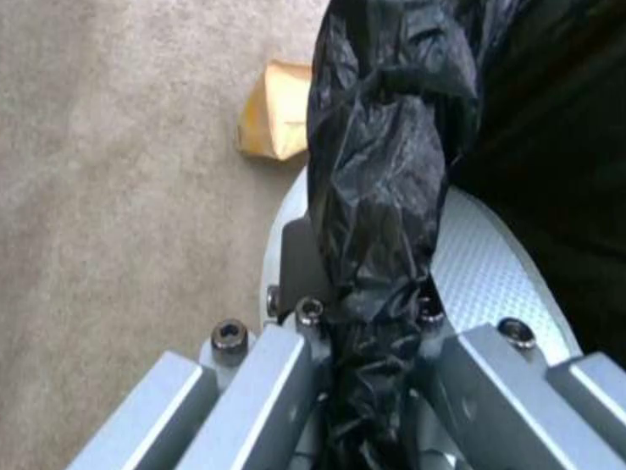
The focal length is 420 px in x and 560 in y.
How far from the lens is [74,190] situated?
17.21 inches

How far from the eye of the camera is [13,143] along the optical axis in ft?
1.402

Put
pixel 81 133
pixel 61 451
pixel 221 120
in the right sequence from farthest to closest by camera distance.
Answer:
pixel 221 120
pixel 81 133
pixel 61 451

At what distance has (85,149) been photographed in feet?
1.476

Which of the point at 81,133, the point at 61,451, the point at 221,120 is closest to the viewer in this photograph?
the point at 61,451

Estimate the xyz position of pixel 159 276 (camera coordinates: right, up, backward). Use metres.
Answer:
(-0.167, -0.034, -0.448)

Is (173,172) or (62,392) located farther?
(173,172)

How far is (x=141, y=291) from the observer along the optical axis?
43.8 cm

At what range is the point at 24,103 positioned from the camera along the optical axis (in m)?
0.439

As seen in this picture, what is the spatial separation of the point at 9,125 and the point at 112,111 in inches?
4.03

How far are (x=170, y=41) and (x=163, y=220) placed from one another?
0.180m

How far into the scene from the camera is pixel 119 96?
476mm

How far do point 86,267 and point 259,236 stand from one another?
0.187 m

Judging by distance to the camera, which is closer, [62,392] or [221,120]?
[62,392]

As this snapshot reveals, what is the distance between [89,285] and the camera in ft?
1.385

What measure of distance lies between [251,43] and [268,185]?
15.5 cm

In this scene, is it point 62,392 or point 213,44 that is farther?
point 213,44

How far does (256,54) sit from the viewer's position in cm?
55.0

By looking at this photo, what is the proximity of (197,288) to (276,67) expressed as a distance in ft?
0.689

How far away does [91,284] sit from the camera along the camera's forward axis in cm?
42.3

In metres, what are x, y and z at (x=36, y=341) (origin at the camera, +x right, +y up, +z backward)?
(-0.269, -0.078, -0.396)

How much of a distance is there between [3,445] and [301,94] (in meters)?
0.392

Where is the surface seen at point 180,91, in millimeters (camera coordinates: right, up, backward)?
(-164, 133, -502)
